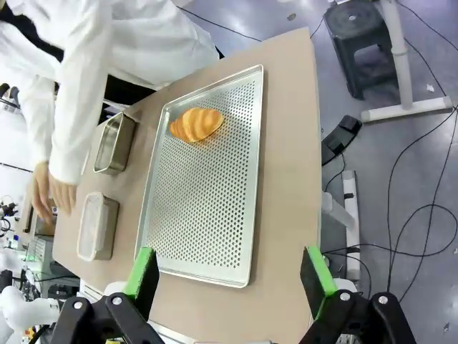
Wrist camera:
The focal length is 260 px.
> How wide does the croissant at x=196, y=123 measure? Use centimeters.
Somewhere near 6.8 cm.
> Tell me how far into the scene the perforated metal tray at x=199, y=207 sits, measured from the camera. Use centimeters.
About 47.9 cm from the camera.
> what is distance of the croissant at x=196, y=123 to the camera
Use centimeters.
Looks like 49.6 cm.
